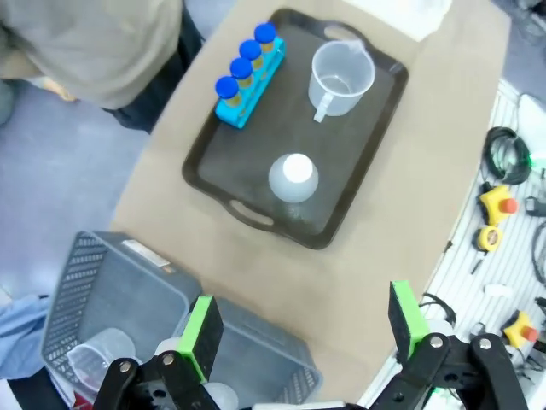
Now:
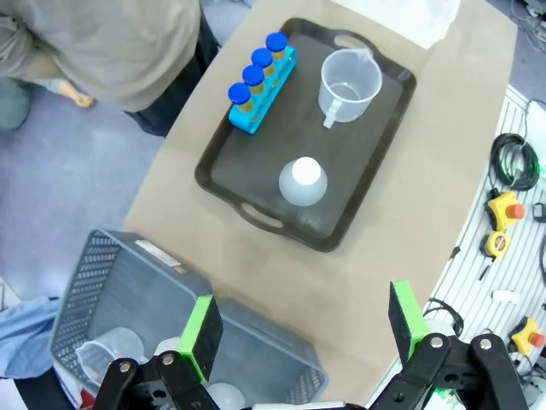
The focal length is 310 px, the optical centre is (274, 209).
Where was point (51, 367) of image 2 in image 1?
[44, 367]
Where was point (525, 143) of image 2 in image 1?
[516, 137]
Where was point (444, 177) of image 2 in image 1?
[436, 171]
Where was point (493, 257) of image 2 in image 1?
[485, 251]
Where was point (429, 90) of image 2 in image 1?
[422, 83]
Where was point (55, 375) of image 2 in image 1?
[48, 375]
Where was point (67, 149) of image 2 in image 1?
[53, 145]
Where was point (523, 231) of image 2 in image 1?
[515, 225]
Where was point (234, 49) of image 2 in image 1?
[220, 41]
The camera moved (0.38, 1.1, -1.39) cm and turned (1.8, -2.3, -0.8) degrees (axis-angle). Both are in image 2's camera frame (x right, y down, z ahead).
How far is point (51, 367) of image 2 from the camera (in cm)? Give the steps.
Same point in image 1: (44, 367)
Lens distortion: too large to triangulate
Estimated depth ≈ 116.0 cm
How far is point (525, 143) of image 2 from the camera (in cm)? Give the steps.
Same point in image 1: (516, 137)
Lens distortion: too large to triangulate
Estimated depth ≈ 62.0 cm
